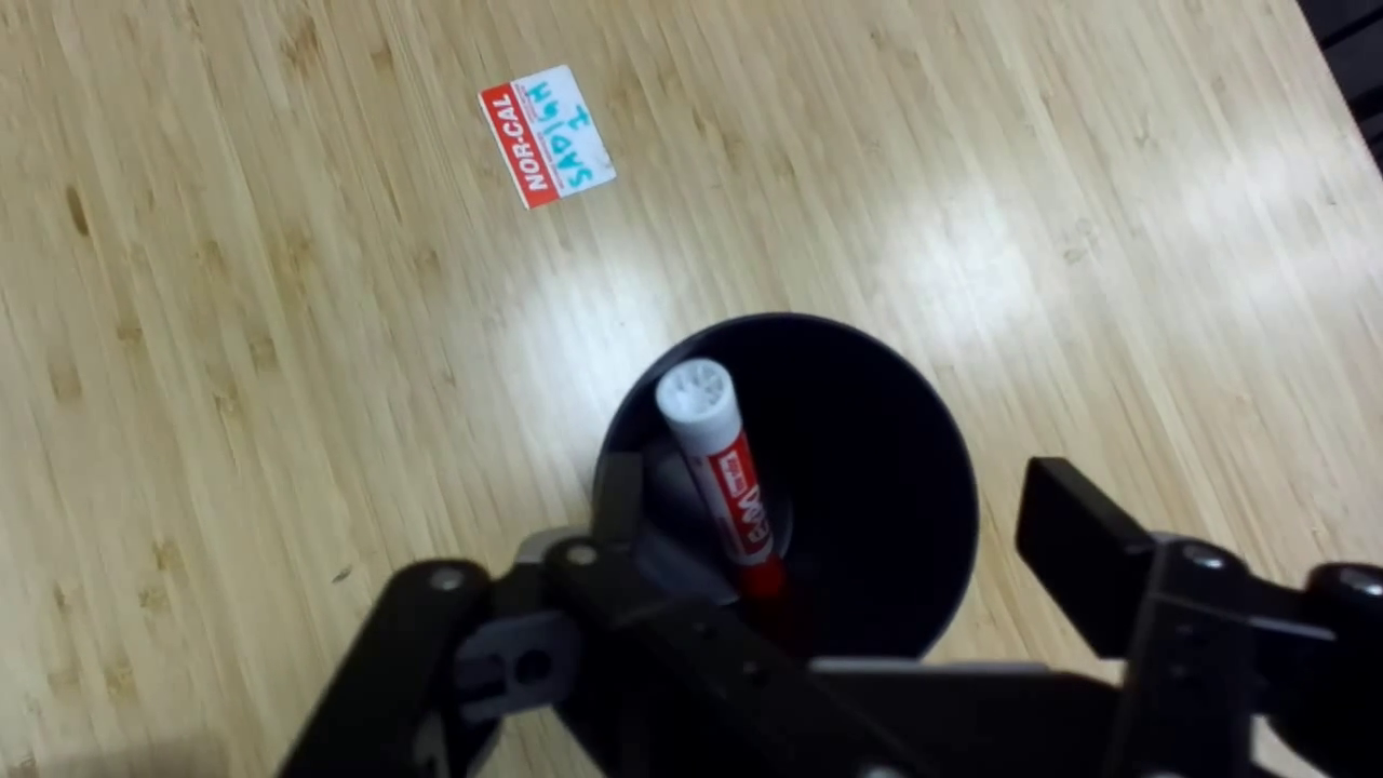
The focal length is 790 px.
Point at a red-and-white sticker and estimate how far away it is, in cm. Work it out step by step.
Position in the image: (549, 142)
Endpoints: (522, 78), (572, 193)
Apparent span = sqrt((572 - 522)^2 + (193 - 78)^2) = 125 px
Physical span ≈ 5.0 cm
Depth = focal length * physical span / apparent span = 790 * 5.0 / 125 = 31.6 cm
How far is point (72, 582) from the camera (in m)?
0.26
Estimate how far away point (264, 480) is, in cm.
27.2
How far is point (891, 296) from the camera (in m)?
0.31
